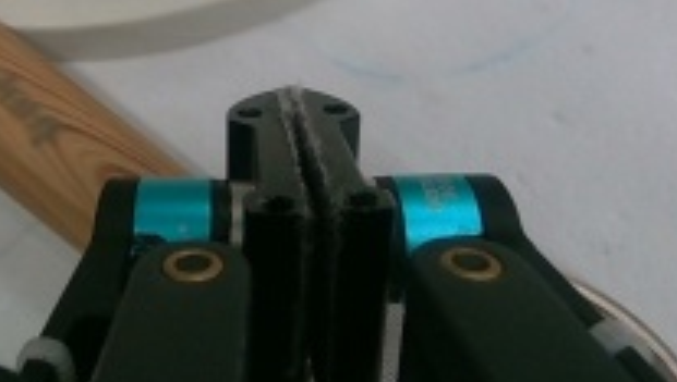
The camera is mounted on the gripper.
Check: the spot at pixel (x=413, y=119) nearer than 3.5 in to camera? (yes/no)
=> No
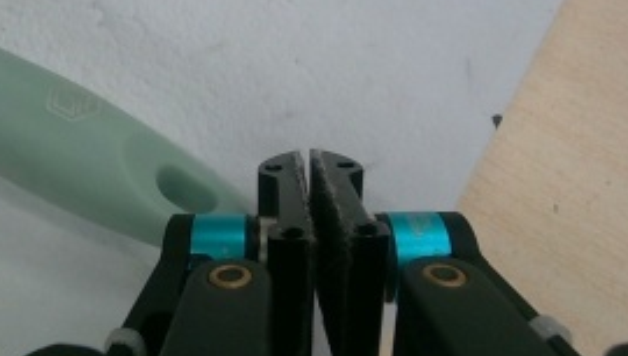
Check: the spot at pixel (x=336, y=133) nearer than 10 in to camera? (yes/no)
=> Yes
